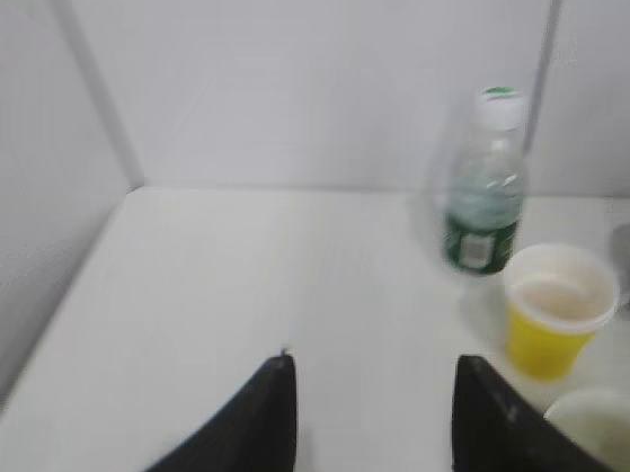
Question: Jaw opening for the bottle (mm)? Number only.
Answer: 56

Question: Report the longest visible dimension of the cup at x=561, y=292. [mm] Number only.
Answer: 93

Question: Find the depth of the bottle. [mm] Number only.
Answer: 404

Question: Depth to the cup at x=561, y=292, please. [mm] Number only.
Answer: 398

